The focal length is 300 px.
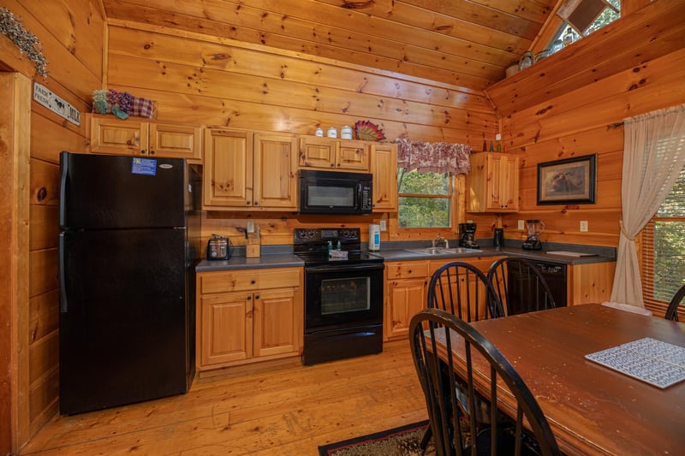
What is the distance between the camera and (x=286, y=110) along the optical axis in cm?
308

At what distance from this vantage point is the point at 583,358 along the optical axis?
1.02 metres

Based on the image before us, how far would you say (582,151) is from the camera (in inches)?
123

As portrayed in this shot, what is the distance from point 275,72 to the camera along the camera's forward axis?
3.03 meters

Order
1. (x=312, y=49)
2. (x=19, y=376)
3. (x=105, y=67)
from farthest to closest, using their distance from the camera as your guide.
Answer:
(x=312, y=49) → (x=105, y=67) → (x=19, y=376)

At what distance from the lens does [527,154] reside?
3.71m

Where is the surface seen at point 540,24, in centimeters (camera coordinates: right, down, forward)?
(220, -226, 328)

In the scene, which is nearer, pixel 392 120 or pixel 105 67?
pixel 105 67

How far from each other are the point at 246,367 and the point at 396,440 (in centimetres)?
132

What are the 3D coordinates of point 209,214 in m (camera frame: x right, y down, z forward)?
(-1.27, -0.13, 2.82)

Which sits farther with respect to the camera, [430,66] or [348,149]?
[430,66]

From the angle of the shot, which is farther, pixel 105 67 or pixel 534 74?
pixel 534 74

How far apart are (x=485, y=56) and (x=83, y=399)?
4828mm

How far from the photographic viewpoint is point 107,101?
7.40 ft

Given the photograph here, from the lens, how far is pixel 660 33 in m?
2.40

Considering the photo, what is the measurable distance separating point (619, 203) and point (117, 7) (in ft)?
15.9

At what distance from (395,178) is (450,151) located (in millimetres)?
1006

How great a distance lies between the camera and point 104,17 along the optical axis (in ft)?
8.35

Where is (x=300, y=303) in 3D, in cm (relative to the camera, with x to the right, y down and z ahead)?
(-35, 64, 251)

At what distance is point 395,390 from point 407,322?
0.85 metres

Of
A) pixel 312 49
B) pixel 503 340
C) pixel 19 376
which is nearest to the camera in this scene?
pixel 503 340

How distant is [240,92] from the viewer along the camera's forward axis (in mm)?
2938

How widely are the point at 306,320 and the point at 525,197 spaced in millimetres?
3129
